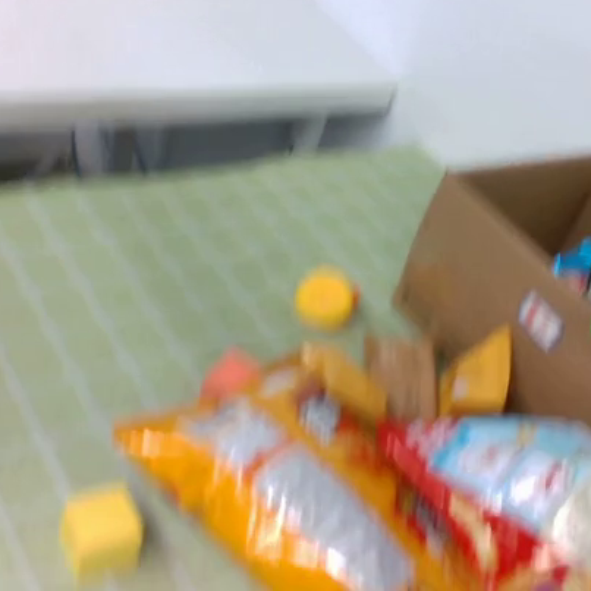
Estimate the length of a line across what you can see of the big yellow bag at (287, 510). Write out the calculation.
Real size ~ 10.8 cm
Edges: (231, 549), (376, 449)
Apparent size = sqrt((376 - 231)**2 + (549 - 449)**2) = 176 px
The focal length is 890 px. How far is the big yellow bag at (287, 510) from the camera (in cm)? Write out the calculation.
Depth = focal length * real size / apparent size = 890 * 10.8 / 176 = 54.6 cm
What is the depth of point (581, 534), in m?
0.516
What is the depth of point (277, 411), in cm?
55.4
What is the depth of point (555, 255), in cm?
87.9
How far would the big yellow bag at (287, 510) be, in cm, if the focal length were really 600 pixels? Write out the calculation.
Depth = focal length * real size / apparent size = 600 * 10.8 / 176 = 36.8 cm
